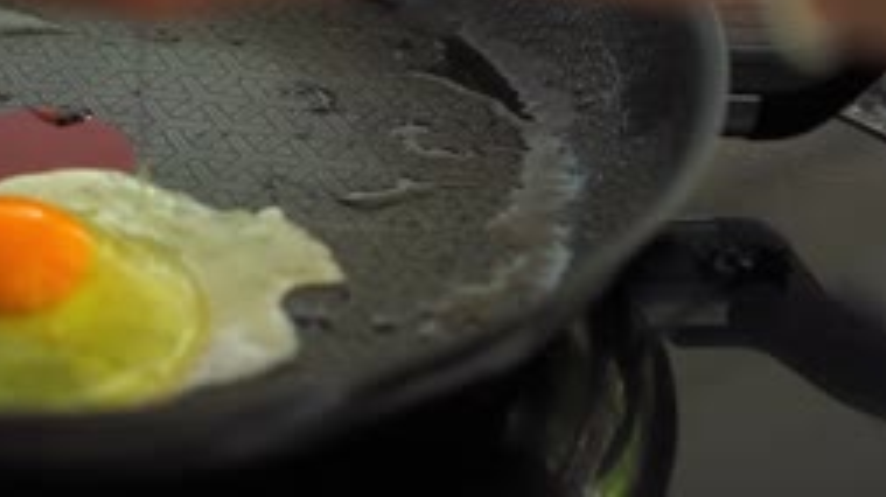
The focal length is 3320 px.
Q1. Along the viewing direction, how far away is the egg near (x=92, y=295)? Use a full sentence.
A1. In camera coordinates, the egg near (x=92, y=295) has a depth of 0.655 m.

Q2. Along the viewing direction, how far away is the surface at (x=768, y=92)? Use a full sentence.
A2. In camera coordinates, the surface at (x=768, y=92) has a depth of 0.729 m.

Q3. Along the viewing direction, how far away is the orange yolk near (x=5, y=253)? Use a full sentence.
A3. In camera coordinates, the orange yolk near (x=5, y=253) has a depth of 0.649 m.

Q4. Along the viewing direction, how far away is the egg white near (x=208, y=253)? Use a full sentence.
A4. In camera coordinates, the egg white near (x=208, y=253) has a depth of 0.679 m.

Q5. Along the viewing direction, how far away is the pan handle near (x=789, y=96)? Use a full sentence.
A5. In camera coordinates, the pan handle near (x=789, y=96) has a depth of 0.728 m.

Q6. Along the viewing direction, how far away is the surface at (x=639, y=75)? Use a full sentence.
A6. In camera coordinates, the surface at (x=639, y=75) has a depth of 0.725 m.

